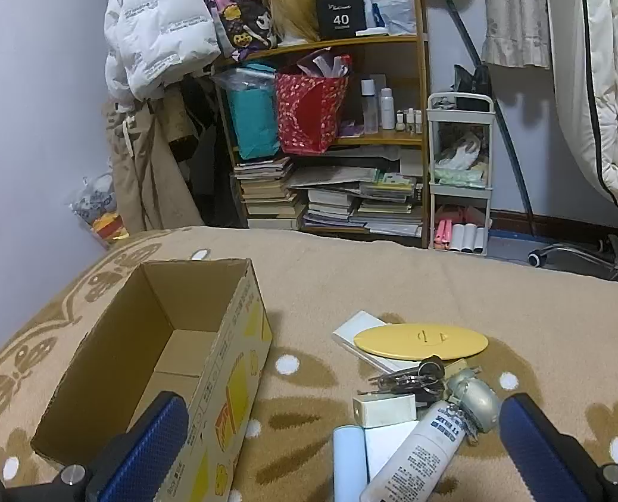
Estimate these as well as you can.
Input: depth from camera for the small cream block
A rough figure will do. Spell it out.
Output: Twenty-nine centimetres
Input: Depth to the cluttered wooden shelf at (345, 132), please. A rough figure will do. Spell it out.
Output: One hundred fifteen centimetres
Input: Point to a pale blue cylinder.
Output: (351, 480)
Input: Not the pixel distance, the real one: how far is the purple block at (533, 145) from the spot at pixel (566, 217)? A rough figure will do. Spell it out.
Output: No purple block visible
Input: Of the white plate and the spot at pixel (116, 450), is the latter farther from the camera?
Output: No white plate in this image
